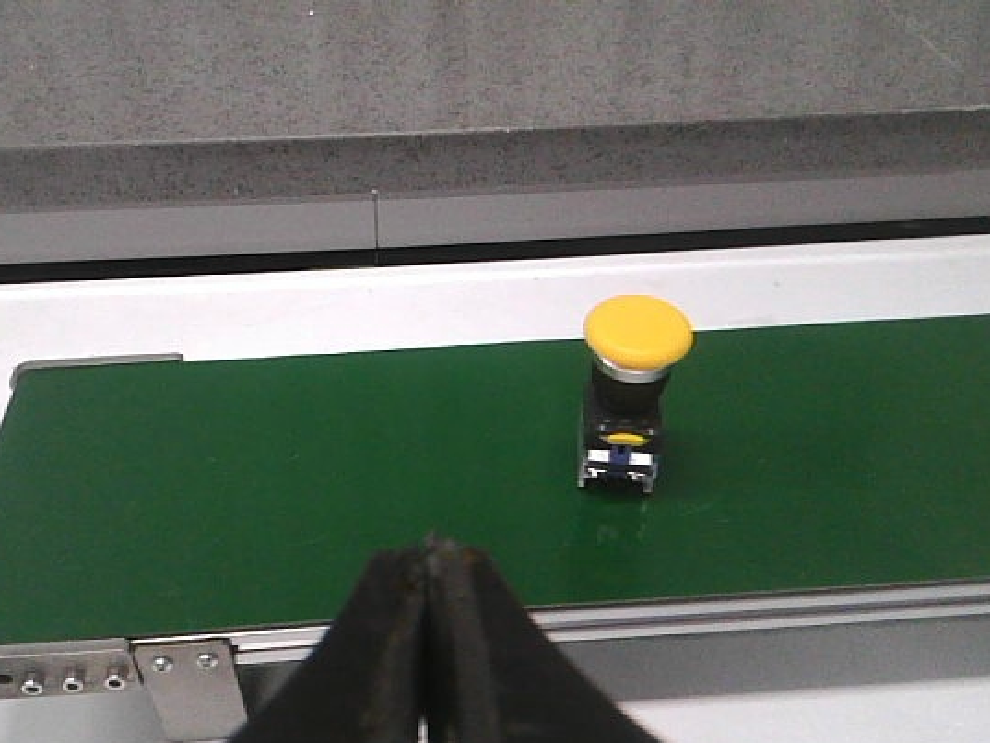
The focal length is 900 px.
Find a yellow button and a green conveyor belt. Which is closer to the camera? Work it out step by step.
Yellow button: pixel (642, 332), depth ≈ 32.4 cm
Green conveyor belt: pixel (157, 496), depth ≈ 36.8 cm
Comparison: 32.4 < 36.8
Closer to the camera: yellow button
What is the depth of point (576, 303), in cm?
56.6
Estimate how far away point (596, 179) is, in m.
0.56
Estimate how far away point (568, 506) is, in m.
0.36
